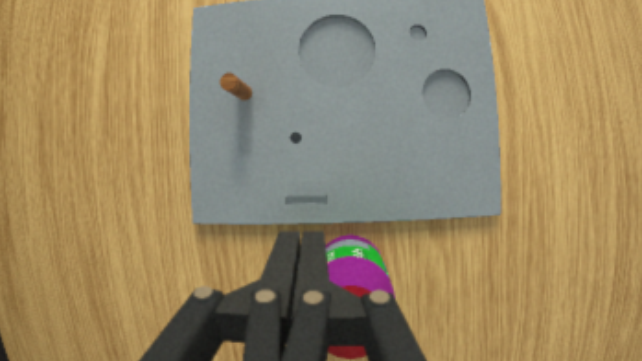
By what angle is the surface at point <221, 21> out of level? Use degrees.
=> 0 deg
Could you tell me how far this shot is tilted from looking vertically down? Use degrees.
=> 5 deg
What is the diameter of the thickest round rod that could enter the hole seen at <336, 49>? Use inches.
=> 2 inches
